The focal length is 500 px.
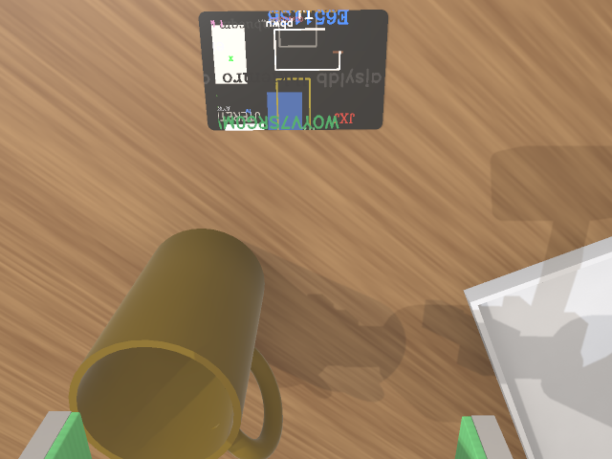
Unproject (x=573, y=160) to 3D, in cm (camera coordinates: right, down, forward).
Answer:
(13.4, -3.5, 25.1)

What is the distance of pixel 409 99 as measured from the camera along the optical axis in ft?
0.79

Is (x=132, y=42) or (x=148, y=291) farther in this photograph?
(x=132, y=42)

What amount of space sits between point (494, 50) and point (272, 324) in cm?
18.6

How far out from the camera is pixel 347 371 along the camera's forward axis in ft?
1.00

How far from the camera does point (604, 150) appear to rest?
9.81 inches

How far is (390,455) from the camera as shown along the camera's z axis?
33.4cm

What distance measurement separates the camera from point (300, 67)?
0.23m

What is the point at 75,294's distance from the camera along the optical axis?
28.7 cm

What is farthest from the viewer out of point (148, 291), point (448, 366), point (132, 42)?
point (448, 366)

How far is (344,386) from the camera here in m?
0.31

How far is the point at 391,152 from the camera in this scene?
0.25 m

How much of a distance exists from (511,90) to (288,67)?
0.349 ft

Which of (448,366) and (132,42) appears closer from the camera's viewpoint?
(132,42)

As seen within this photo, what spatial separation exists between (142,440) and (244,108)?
0.16 metres

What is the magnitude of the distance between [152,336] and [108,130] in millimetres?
119

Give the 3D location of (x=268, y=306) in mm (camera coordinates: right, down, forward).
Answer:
(-22, 44, 288)

